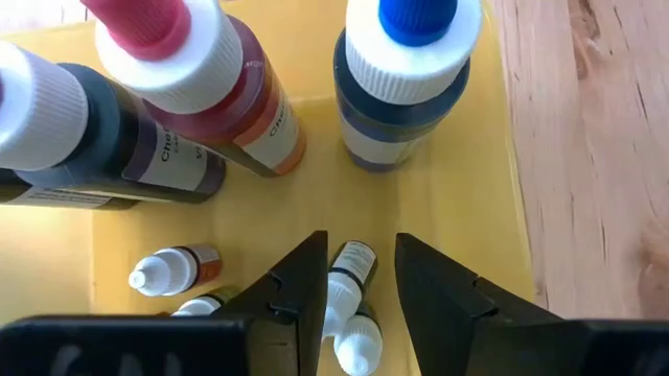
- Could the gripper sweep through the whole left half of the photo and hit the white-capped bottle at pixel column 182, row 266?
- yes
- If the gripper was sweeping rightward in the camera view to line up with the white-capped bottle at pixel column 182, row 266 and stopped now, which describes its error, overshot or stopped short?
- overshot
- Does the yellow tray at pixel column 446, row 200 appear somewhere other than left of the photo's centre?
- yes
